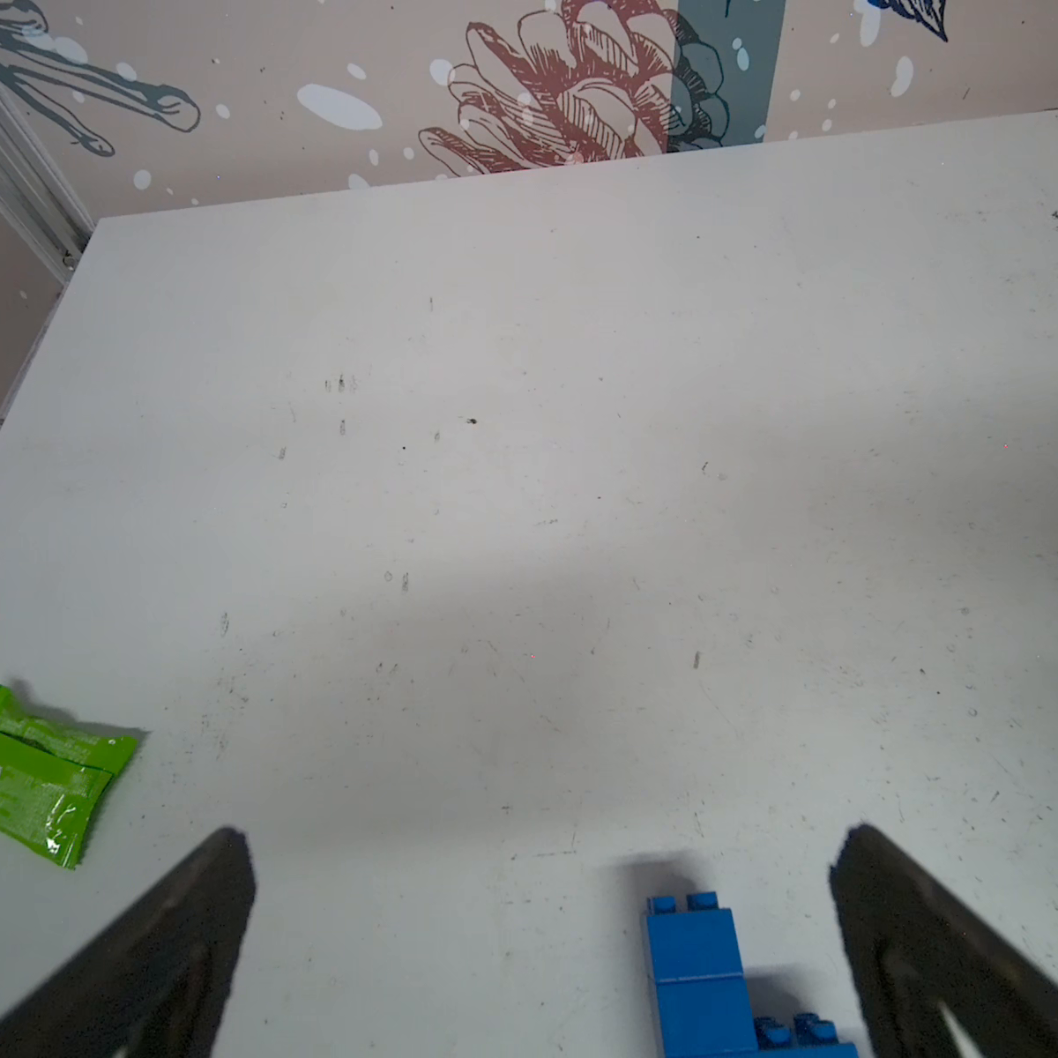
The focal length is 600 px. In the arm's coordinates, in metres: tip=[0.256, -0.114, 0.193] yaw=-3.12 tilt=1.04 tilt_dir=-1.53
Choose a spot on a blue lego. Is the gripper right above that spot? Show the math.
Blue lego: at (710, 1026)
Going straight down, the gripper lands at: (555, 899)
Gap right in the image ≈ 0.052 m
Gap up in the image ≈ -0.036 m
Image right, in the arm's axes = (cos(yaw), sin(yaw)) = (cos(-3.12), sin(-3.12)) = (-1.000, -0.022)
Image up, in the arm's axes = (-sin(yaw), cos(yaw)) = (0.022, -1.000)
Move = gap right × image right + gap up × image up = 0.052 × (-1.000, -0.022) + (-0.036) × (0.022, -1.000) = (-0.053, 0.035) m
Goal = tip + move = (0.256, -0.114) + (-0.053, 0.035) = (0.203, -0.079) m
Distance to move = √((-0.053)² + 0.035²) = 0.064 m
Lined up (within 0.02 m)? 0.064 ≥ 0.02, so no
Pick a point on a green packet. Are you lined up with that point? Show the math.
Green packet: at (27, 773)
Going straight down, the gripper lands at: (555, 899)
Gap right in the image ≈ -0.241 m
Gap up in the image ≈ 0.046 m
Image right, in the arm's axes = (cos(yaw), sin(yaw)) = (cos(-3.12), sin(-3.12)) = (-1.000, -0.022)
Image up, in the arm's axes = (-sin(yaw), cos(yaw)) = (0.022, -1.000)
Move = gap right × image right + gap up × image up = -0.241 × (-1.000, -0.022) + 0.046 × (0.022, -1.000) = (0.242, -0.041) m
Goal = tip + move = (0.256, -0.114) + (0.242, -0.041) = (0.498, -0.155) m
Distance to move = √(0.242² + (-0.041)²) = 0.245 m
Lined up (within 0.02 m)? 0.245 ≥ 0.02, so no
